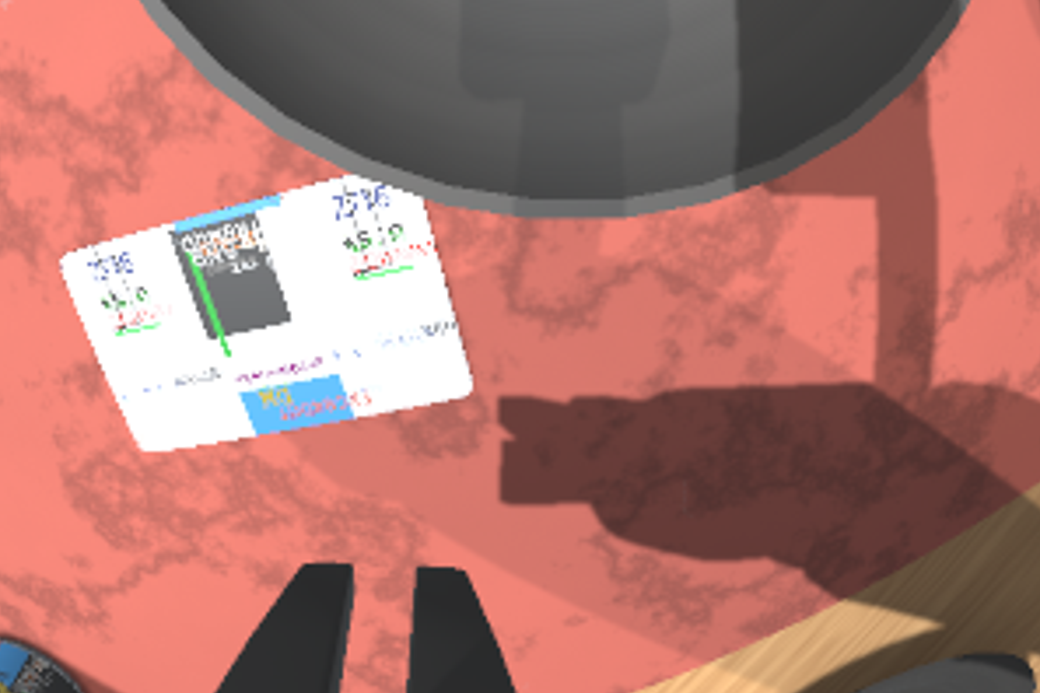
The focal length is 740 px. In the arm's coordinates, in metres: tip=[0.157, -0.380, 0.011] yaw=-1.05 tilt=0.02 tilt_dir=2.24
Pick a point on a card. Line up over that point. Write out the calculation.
Card: pixel (271, 316)
Where the gripper would land: (416, 371)
Offset right in the image ≈ -0.032 m
Offset up in the image ≈ 0.013 m
Image right, in the arm's axes = (cos(yaw), sin(yaw)) = (cos(-1.05), sin(-1.05)) = (0.498, -0.867)
Image up, in the arm's axes = (-sin(yaw), cos(yaw)) = (0.867, 0.498)
Move = offset right × image right + offset up × image up = -0.032 × (0.498, -0.867) + 0.013 × (0.867, 0.498) = (-0.005, 0.034) m
New position = tip + move = (0.157, -0.380) + (-0.005, 0.034) = (0.152, -0.346) m
Distance to move = √((-0.005)² + 0.034²) = 0.034 m
Lined up already (within 0.02 m)? 0.034 ≥ 0.02, so no
